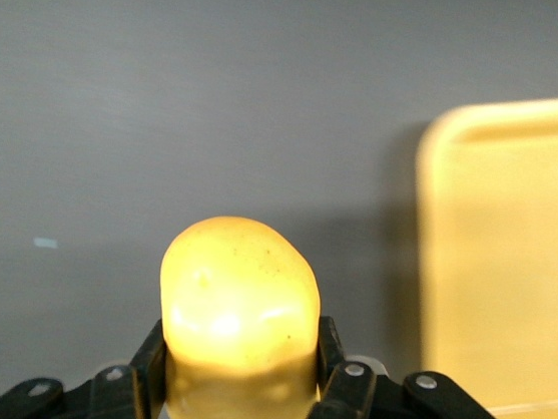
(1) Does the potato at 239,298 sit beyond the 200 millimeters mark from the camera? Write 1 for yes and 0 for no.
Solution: 0
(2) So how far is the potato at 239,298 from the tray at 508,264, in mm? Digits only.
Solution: 258
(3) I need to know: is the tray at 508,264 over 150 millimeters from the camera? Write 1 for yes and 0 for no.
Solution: 1
